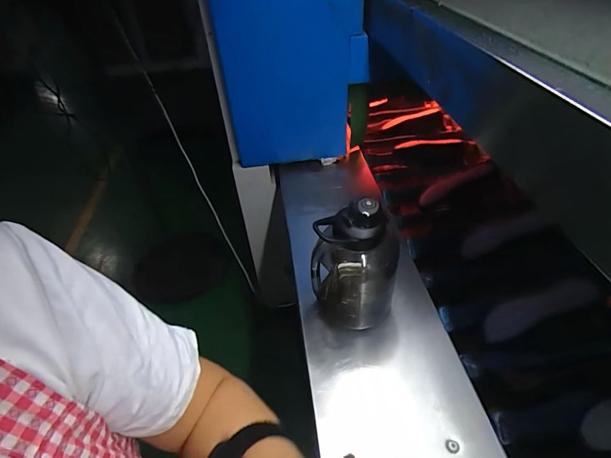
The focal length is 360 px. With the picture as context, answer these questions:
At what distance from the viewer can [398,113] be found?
4.251ft

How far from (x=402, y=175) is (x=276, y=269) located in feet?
1.765

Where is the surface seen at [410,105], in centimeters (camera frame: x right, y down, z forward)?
(38.0, -44.8, 132.3)

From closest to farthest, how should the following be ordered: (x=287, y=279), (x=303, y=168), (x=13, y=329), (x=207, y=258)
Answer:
(x=13, y=329)
(x=303, y=168)
(x=287, y=279)
(x=207, y=258)

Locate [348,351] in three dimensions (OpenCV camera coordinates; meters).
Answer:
(0.069, 0.199, 0.589)

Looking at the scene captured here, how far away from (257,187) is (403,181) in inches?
18.61

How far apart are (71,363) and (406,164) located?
1.086 meters

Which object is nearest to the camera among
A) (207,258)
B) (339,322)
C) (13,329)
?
(13,329)

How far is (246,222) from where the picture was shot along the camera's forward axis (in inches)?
47.47

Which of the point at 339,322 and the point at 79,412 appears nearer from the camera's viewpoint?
the point at 79,412

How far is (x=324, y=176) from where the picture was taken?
979 millimetres

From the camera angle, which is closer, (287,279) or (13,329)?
(13,329)

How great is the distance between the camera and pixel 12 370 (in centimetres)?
16.7

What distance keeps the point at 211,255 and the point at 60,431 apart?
1691 mm

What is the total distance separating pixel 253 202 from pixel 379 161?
412 mm

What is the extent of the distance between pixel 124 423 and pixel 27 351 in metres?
0.090

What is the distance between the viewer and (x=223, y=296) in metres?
1.875

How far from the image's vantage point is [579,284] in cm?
63.2

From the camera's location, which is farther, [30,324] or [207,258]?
[207,258]

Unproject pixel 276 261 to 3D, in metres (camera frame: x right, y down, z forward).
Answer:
(-0.101, 0.115, 1.278)

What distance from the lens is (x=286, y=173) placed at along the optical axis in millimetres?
989

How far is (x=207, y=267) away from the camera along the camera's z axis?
185.4 centimetres

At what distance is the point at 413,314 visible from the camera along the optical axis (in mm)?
669
